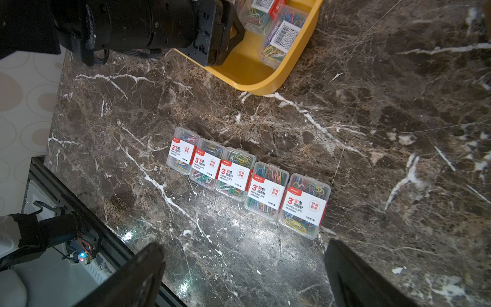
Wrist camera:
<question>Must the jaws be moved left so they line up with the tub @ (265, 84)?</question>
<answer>no</answer>
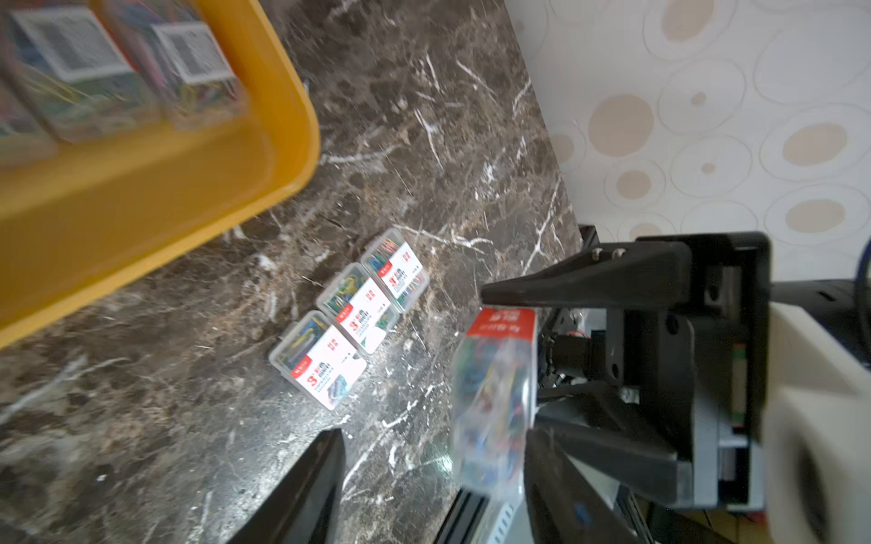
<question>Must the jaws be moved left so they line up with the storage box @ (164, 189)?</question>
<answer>yes</answer>
